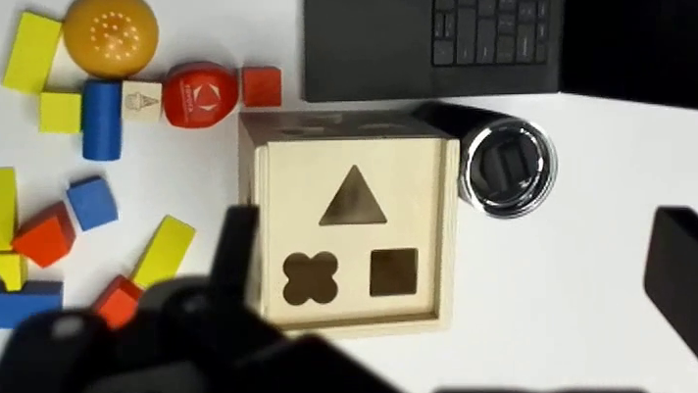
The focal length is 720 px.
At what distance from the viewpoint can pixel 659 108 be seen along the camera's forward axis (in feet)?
2.221

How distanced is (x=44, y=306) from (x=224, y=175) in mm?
176

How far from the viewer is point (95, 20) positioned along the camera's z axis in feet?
1.725

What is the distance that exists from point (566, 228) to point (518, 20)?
205mm

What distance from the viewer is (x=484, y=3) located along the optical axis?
59.8 cm

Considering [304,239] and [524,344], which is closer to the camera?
[304,239]

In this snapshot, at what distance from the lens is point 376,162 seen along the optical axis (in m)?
0.483

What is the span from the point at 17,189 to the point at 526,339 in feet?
1.575

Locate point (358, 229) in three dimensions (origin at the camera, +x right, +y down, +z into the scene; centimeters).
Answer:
(0.6, 2.2, 49.2)

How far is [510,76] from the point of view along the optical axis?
24.36 inches

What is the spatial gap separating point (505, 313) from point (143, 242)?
0.342 metres

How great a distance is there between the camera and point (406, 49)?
0.593 m

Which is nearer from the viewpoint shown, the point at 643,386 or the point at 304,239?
the point at 304,239

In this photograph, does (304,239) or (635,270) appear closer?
(304,239)

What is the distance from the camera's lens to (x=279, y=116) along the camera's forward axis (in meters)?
0.573

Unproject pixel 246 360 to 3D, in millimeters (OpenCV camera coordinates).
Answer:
(-14, 21, 96)

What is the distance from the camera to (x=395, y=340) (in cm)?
67.8

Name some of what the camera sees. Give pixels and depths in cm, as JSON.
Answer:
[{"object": "red apple", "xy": [200, 94], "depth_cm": 52.7}, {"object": "lid", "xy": [355, 238], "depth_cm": 49.3}]
